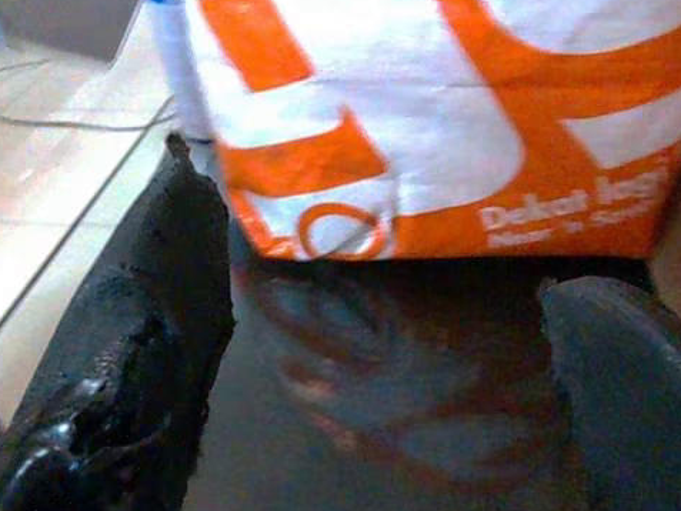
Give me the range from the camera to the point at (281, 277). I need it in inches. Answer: Roughly 15.5 inches
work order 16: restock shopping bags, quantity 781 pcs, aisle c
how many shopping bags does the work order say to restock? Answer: 781 pcs
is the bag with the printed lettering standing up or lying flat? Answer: it's standing upright.
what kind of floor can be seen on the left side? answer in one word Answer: tiled
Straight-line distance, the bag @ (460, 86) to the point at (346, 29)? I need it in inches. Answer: Roughly 2.4 inches
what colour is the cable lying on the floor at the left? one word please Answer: grey
